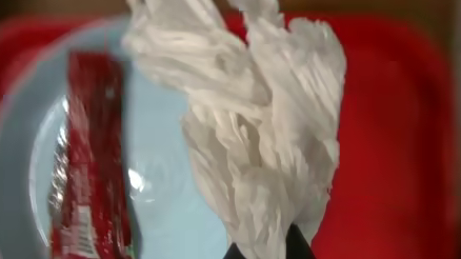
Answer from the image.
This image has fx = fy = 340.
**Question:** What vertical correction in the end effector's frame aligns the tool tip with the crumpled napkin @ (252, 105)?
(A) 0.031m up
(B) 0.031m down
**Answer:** A

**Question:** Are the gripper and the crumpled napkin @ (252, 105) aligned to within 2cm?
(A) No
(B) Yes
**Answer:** A

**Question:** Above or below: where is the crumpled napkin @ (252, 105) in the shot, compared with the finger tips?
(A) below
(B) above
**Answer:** B

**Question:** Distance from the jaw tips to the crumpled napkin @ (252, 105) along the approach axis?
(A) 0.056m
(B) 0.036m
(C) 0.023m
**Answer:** C

